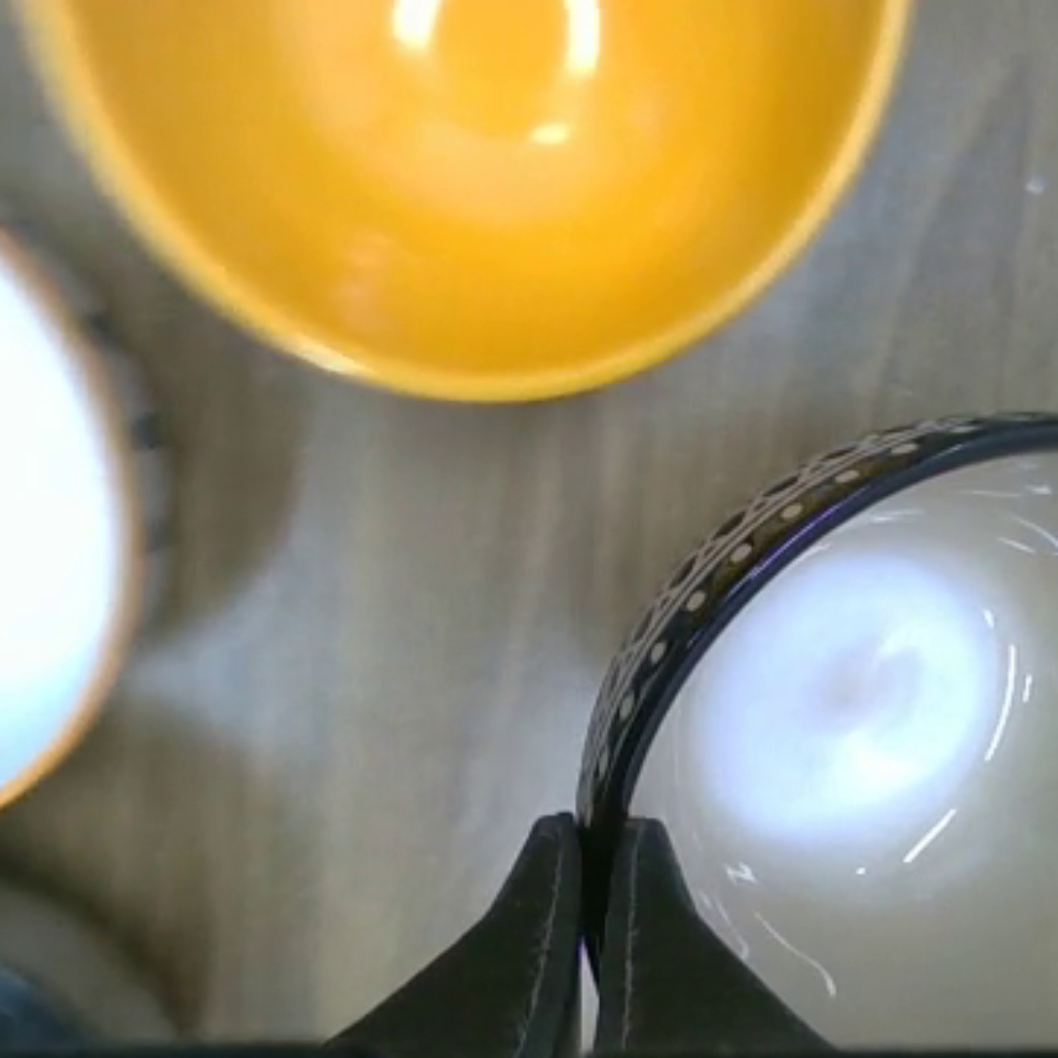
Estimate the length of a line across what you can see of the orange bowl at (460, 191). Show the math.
Real size ≈ 9.5 cm
Edge pixels: (112, 192), (837, 192)
Size in the image = 837 - 112 = 725 px
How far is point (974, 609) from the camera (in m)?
0.17
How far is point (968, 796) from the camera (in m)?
0.18
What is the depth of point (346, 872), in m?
0.24
